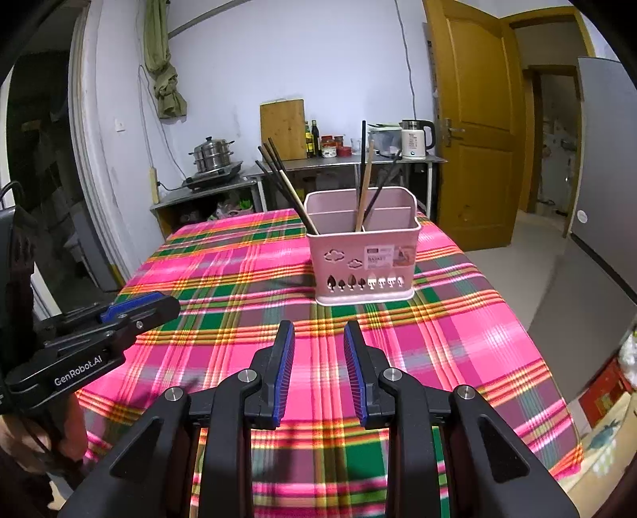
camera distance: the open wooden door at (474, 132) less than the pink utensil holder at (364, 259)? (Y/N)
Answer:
N
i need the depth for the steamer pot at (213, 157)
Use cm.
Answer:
About 132.4 centimetres.
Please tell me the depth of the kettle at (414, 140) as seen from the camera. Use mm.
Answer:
Roughly 1167 millimetres.
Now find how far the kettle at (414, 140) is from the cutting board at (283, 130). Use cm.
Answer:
Roughly 87.7 centimetres.
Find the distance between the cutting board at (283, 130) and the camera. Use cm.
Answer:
Approximately 149.2 centimetres.
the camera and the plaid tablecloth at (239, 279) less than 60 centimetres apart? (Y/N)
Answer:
Y
